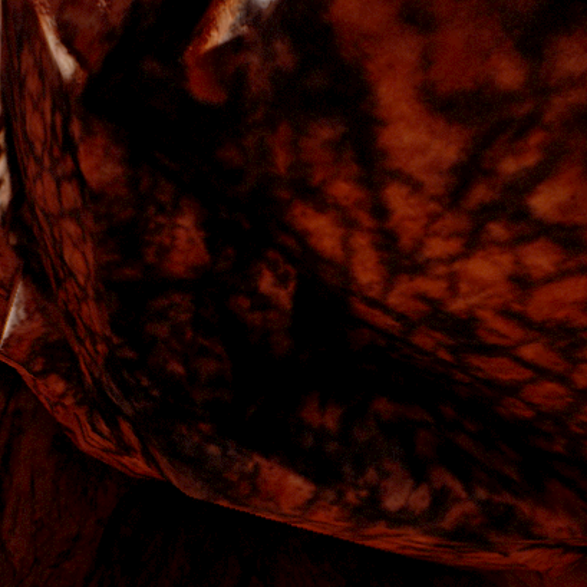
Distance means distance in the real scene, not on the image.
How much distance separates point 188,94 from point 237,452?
3.34 m

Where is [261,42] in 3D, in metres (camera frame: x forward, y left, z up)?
(2.47, 0.18, 1.30)

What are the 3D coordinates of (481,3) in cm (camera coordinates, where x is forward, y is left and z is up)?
(208, -77, 121)

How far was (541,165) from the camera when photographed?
2.50m

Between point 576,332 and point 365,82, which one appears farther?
point 576,332

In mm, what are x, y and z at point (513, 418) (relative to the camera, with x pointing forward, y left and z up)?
(4493, -2050, -1198)

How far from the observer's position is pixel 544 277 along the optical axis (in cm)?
299

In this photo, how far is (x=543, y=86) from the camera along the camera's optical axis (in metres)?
2.24

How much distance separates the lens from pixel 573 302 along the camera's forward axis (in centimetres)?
303

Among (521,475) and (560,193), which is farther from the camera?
(521,475)

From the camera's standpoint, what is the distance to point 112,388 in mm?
4993

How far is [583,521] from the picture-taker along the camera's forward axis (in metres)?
4.27

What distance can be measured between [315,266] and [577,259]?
1.77 meters

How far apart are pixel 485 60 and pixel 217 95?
1.45 m

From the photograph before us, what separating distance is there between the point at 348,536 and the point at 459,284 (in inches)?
150

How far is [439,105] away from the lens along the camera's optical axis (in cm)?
248

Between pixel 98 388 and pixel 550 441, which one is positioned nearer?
pixel 550 441

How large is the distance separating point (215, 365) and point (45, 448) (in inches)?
397

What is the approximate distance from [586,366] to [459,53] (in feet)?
7.77

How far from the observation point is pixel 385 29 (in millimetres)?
2261

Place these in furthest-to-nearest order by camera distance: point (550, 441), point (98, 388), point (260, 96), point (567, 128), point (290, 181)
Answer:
point (98, 388) → point (550, 441) → point (290, 181) → point (260, 96) → point (567, 128)

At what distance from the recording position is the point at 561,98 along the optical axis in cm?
224

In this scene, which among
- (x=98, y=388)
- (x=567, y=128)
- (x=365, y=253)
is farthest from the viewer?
(x=98, y=388)
